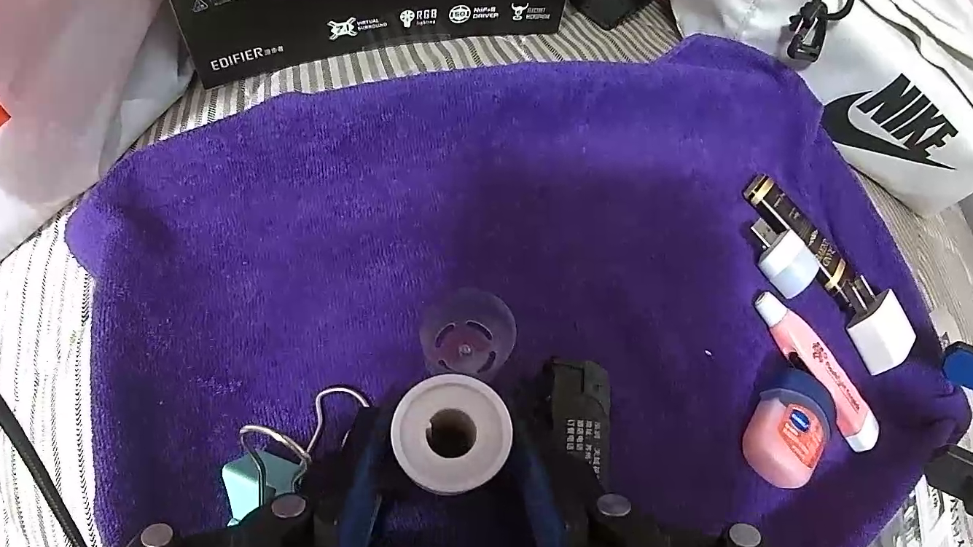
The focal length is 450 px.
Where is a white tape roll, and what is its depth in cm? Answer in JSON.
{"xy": [450, 424], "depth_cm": 10.5}
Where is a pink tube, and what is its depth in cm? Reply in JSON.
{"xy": [791, 331], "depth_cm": 13.7}
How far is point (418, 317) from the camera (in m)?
0.14
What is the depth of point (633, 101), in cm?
16.9
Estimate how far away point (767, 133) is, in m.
0.18
